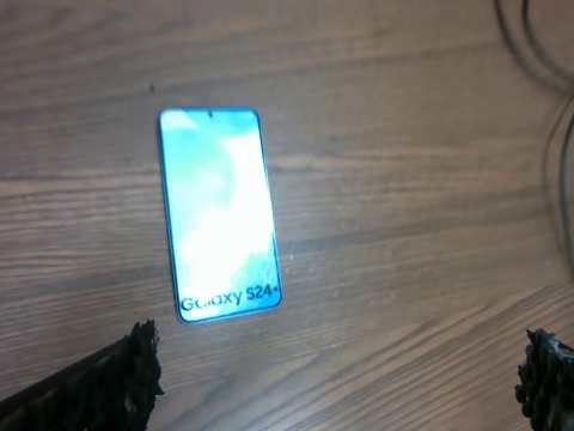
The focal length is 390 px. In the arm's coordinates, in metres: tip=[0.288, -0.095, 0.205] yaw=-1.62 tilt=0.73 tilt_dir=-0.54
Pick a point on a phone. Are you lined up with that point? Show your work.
Phone: pixel (226, 267)
Going straight down, the gripper lands at: (232, 306)
Offset right in the image ≈ -0.006 m
Offset up in the image ≈ 0.029 m
Image right, in the arm's axes = (cos(yaw), sin(yaw)) = (cos(-1.62), sin(-1.62)) = (-0.049, -0.999)
Image up, in the arm's axes = (-sin(yaw), cos(yaw)) = (0.999, -0.049)
Move = offset right × image right + offset up × image up = -0.006 × (-0.049, -0.999) + 0.029 × (0.999, -0.049) = (0.029, 0.005) m
New position = tip + move = (0.288, -0.095) + (0.029, 0.005) = (0.317, -0.090) m
Distance to move = √(0.029² + 0.005²) = 0.029 m
Lined up (within 0.02 m)? 0.029 ≥ 0.02, so no
